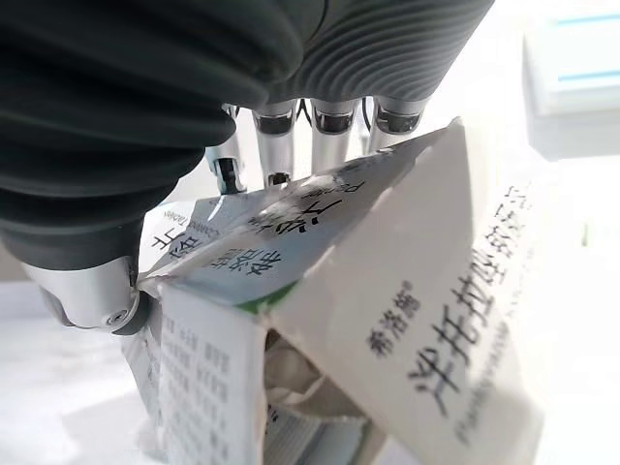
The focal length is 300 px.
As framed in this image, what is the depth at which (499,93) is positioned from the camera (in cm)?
47.5
